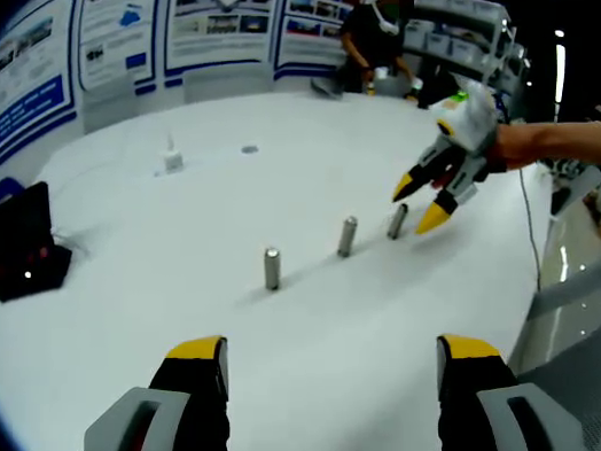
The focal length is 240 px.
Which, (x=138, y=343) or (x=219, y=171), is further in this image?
(x=219, y=171)

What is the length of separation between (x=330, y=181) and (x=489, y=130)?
0.948ft

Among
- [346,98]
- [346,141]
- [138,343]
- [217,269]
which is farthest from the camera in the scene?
[346,98]

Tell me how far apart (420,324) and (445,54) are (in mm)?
2717

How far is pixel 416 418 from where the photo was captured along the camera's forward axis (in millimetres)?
154

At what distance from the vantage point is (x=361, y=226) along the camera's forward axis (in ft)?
1.159

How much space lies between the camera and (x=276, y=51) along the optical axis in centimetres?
183.9

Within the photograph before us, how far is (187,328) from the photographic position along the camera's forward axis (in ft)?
0.705

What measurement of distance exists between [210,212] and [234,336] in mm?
198

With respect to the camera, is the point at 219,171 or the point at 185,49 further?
the point at 185,49

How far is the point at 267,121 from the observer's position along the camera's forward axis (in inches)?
26.91

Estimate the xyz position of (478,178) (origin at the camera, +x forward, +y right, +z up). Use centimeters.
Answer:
(24.9, 22.7, 6.2)

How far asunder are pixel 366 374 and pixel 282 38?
245.3 centimetres

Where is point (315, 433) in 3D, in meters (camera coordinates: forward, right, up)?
(0.150, 0.007, -0.175)

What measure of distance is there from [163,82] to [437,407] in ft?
7.499

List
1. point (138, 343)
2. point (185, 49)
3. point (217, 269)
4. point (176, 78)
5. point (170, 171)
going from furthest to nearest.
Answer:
1. point (176, 78)
2. point (185, 49)
3. point (170, 171)
4. point (217, 269)
5. point (138, 343)

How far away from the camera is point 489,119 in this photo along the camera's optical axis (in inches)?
7.55

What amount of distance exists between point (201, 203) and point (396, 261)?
0.304m

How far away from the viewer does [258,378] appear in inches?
7.39

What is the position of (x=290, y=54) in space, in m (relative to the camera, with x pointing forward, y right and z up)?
(1.927, -0.142, 1.635)

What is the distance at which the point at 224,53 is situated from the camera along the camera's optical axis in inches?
63.94

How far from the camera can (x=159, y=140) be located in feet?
1.815
